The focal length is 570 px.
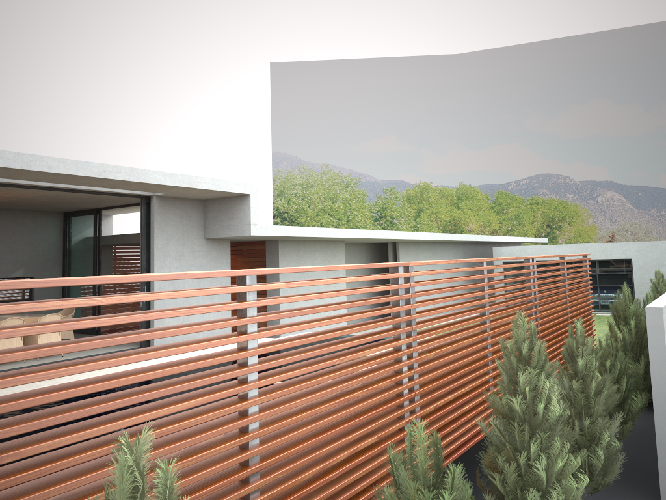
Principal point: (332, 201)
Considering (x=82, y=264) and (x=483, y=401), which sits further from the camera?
(x=82, y=264)

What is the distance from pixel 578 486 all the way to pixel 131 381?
3.70 metres

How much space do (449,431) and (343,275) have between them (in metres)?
13.4

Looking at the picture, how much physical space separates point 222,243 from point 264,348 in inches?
440

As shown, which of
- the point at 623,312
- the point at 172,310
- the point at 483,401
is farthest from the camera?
the point at 623,312

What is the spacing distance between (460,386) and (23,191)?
9513mm

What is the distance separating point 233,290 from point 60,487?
1.15 metres

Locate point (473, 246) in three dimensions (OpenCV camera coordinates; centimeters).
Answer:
(683, 217, 2789)

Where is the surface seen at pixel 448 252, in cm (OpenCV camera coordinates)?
(509, 225, 2532)

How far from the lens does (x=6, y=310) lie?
2.05 m

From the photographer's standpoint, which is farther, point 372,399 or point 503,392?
point 503,392

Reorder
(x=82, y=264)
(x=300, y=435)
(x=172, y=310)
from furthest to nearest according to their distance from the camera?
(x=82, y=264) → (x=300, y=435) → (x=172, y=310)

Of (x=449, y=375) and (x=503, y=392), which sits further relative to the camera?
(x=449, y=375)

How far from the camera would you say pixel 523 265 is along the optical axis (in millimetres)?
7197

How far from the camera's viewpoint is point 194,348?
108 inches

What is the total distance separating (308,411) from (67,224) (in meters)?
14.2

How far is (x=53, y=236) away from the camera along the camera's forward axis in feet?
51.0

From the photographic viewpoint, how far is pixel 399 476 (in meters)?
3.03

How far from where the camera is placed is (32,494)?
2.08 meters

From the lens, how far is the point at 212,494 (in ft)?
9.47

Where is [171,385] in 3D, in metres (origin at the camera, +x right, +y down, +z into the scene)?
(-0.74, 0.85, 2.65)

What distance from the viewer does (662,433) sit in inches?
263

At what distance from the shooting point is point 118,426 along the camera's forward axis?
237 cm
